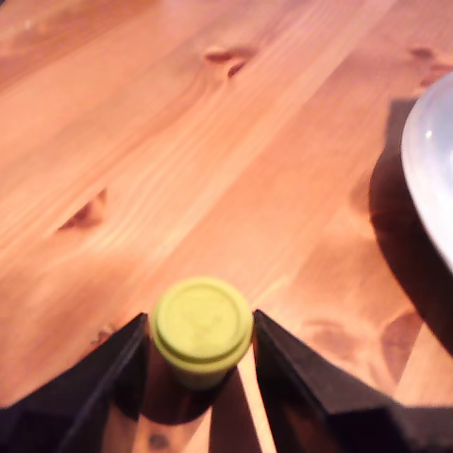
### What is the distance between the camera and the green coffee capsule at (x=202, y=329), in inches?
4.9 inches or so.

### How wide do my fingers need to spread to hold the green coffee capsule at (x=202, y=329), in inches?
Around 1.2 inches across.

